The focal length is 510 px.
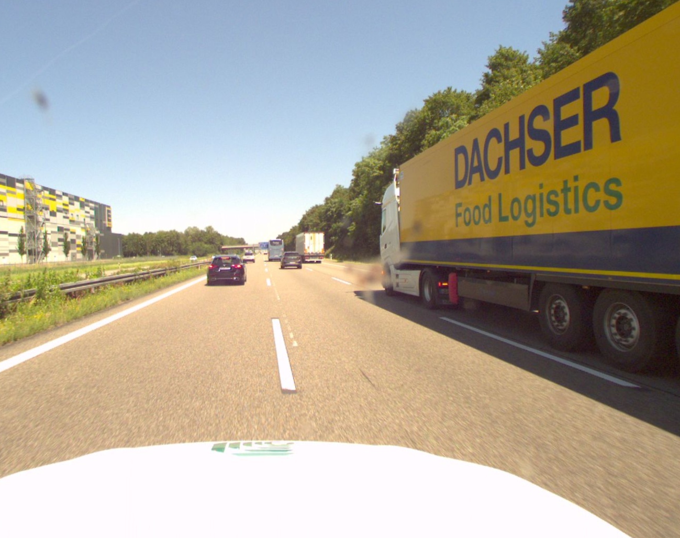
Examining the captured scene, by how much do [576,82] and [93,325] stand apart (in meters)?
9.58

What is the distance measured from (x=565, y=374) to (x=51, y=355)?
690 cm

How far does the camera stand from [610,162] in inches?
272

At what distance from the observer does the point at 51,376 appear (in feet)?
19.1

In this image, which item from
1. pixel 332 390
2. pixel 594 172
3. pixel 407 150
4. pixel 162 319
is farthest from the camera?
pixel 407 150

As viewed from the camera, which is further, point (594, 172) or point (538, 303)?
point (538, 303)

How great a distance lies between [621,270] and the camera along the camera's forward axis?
22.3ft

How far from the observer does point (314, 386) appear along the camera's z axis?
5.72m

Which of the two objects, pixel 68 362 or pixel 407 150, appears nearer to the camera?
pixel 68 362

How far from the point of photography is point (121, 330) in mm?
9479

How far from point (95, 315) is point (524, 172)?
9.97 metres

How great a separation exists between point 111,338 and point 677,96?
8.57 metres

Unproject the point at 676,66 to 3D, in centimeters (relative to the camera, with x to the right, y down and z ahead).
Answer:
(335, -208, 591)

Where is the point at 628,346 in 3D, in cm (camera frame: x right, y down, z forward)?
(331, 89, 686)

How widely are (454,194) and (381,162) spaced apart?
55744 mm

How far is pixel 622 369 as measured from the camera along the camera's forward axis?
22.9 feet

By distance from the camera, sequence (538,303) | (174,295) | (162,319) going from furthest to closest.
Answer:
(174,295)
(162,319)
(538,303)

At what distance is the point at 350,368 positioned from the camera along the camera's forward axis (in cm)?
668

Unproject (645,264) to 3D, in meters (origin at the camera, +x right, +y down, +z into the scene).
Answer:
(3.30, -0.06, 6.45)

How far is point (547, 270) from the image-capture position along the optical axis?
8305mm

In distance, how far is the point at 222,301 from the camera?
50.8ft

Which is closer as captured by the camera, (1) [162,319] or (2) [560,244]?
(2) [560,244]

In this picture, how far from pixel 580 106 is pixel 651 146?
53.4 inches
